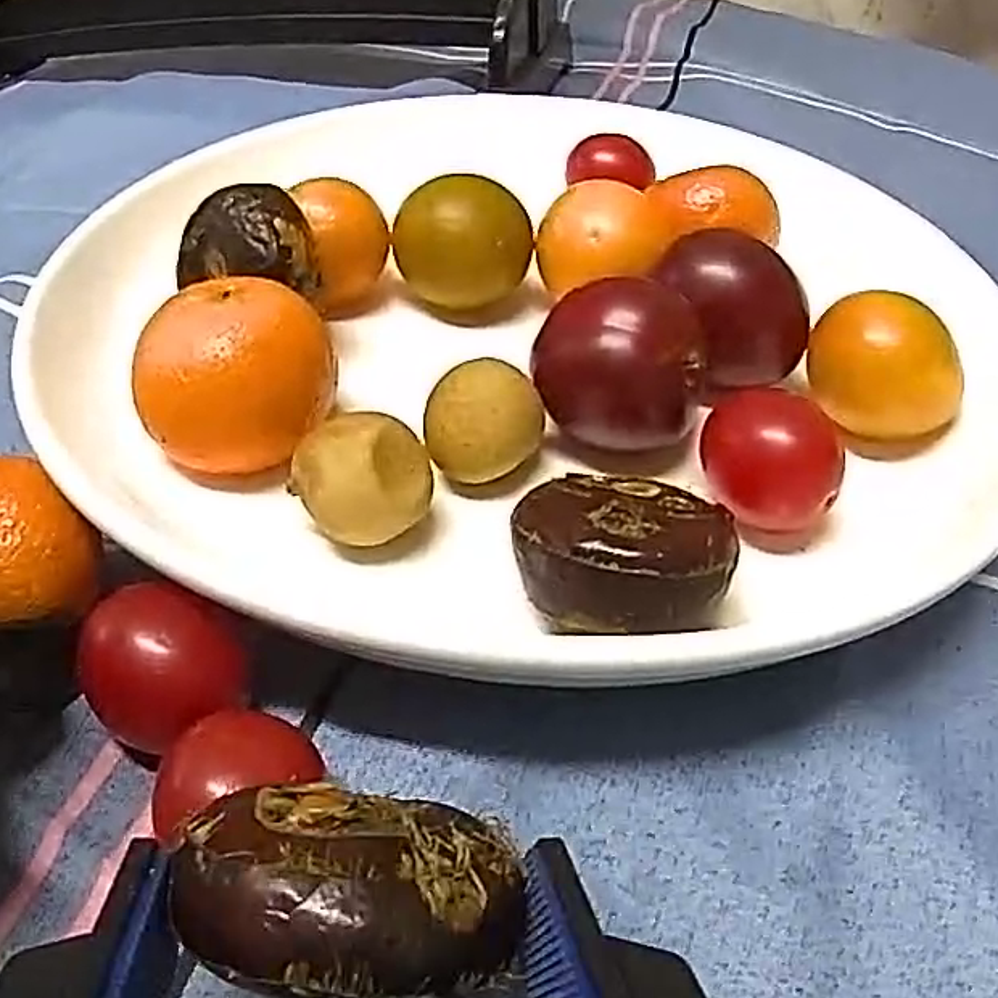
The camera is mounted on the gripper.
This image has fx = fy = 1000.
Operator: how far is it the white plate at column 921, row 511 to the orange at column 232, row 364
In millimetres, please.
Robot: around 152 millimetres
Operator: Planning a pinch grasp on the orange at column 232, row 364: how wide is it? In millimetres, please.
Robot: around 43 millimetres
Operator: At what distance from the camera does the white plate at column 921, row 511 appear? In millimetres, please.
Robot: around 191 millimetres
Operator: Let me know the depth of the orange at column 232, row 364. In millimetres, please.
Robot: around 197 millimetres
